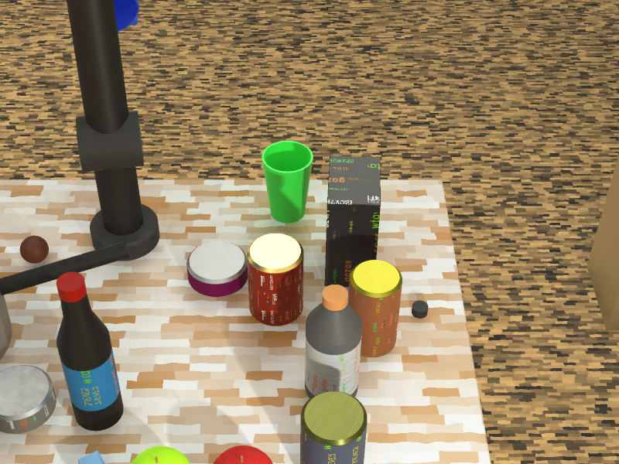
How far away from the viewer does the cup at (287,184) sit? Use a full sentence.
Relative to the camera, the cup at (287,184) sits at a depth of 4.6 feet.
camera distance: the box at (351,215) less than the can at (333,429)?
No
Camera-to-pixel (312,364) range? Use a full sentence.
Pixel (312,364) lies at roughly 3.9 feet from the camera.
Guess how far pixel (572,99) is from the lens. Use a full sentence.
From where the picture was taken, pixel (572,99) is about 10.6 feet away.
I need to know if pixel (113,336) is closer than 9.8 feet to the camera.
Yes
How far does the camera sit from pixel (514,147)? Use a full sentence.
Seen from the camera, pixel (514,147) lies at a depth of 9.9 feet.
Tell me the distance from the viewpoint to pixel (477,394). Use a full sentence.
From where the picture was taken, pixel (477,394) is about 4.1 feet away.
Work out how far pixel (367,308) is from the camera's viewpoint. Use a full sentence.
The range from the camera to pixel (367,308) is 4.0 feet.
